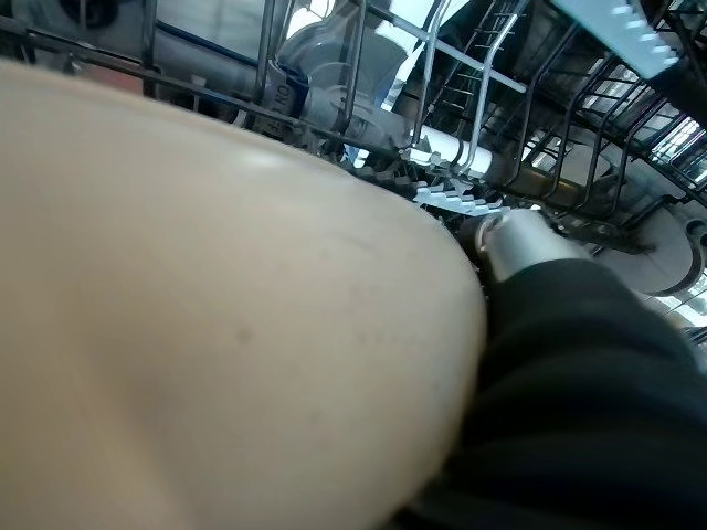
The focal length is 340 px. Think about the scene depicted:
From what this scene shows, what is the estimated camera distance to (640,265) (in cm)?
24.7

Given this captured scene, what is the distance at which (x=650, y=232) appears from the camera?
0.811 ft

